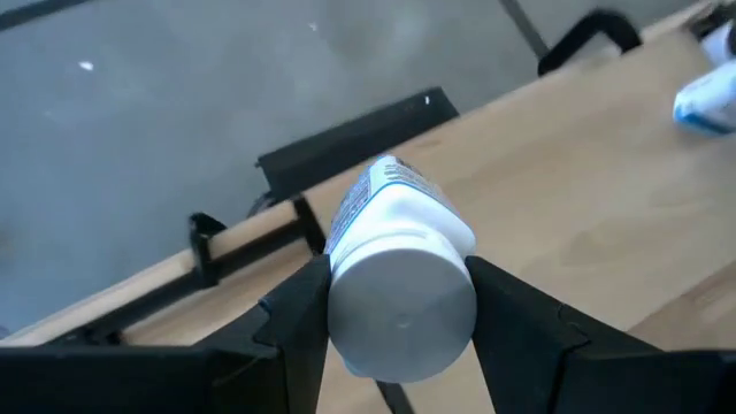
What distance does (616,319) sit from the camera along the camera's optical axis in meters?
0.28

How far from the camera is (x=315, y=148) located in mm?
1103

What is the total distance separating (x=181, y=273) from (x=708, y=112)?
0.51 metres

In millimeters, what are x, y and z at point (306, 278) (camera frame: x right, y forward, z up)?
(-15, 87, -16)

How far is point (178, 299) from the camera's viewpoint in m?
0.39

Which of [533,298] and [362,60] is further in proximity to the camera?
[362,60]

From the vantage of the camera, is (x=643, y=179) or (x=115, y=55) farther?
(x=115, y=55)

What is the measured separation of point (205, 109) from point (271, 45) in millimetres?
351

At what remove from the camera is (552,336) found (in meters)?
0.06

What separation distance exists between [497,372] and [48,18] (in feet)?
6.28

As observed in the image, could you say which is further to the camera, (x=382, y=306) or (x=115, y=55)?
(x=115, y=55)

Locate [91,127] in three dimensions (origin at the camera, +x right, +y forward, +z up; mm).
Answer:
(-979, 1293, 292)

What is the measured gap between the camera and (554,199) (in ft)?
0.99

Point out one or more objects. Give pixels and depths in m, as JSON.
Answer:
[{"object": "white medicine bottle", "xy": [396, 265], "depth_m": 0.087}]

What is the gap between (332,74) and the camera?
4.588 feet

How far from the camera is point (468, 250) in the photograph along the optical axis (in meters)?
0.11

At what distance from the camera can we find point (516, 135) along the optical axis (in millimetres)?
310

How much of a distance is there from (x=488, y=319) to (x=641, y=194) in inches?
11.80
